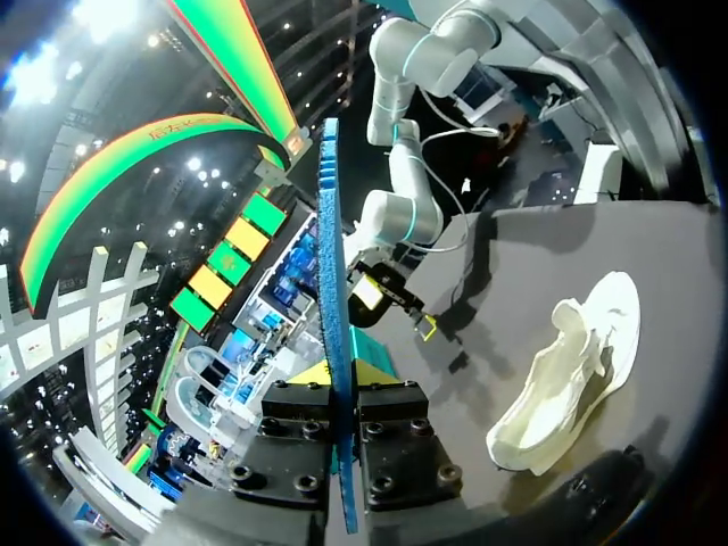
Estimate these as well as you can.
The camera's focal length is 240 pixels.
<question>Does the camera see the spot at column 183, row 155 at a greater distance than the spot at column 185, row 394?</question>
<answer>No.</answer>
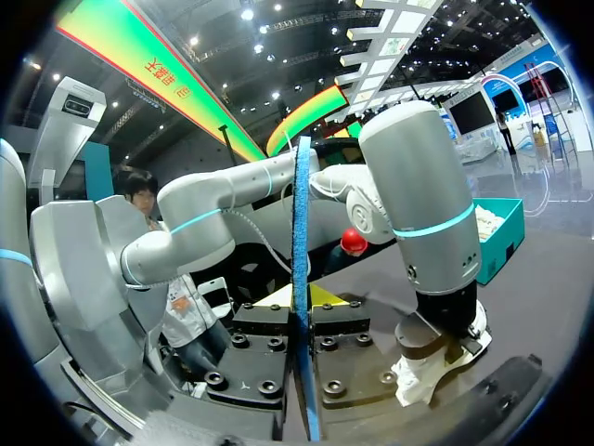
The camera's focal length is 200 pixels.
<question>Does the camera see the spot at column 417, row 216 at a greater distance than the spot at column 251, row 128?</question>
<answer>No.</answer>
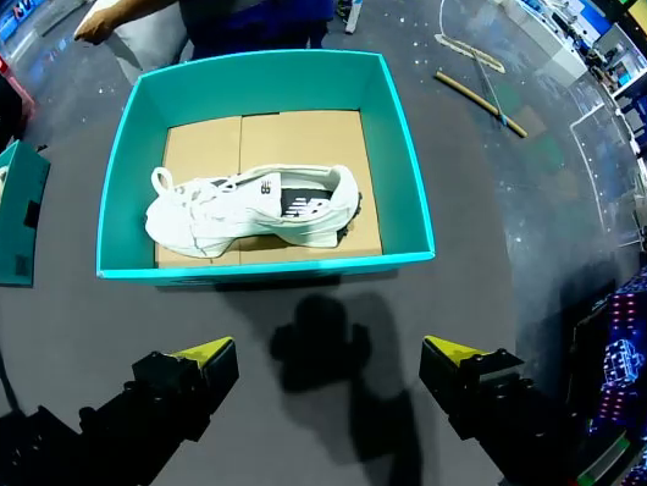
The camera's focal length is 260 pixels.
<question>Does the camera see the spot at column 215, row 220 at a greater distance than the spot at column 309, row 104?</question>
<answer>No.</answer>
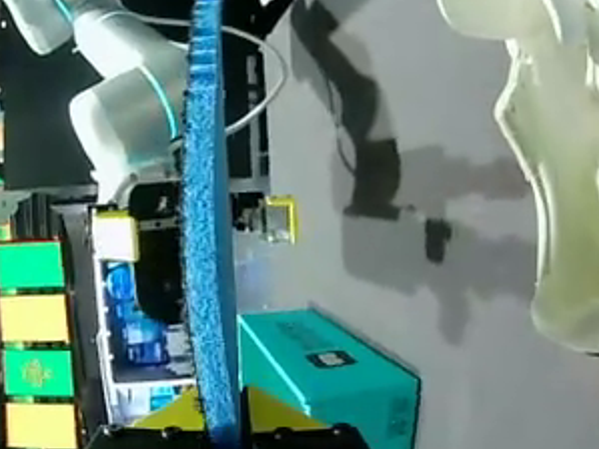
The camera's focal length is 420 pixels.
<question>Does the camera see the spot at column 97, row 35 at a greater distance than the insole at column 207, row 215?</question>
<answer>Yes.</answer>
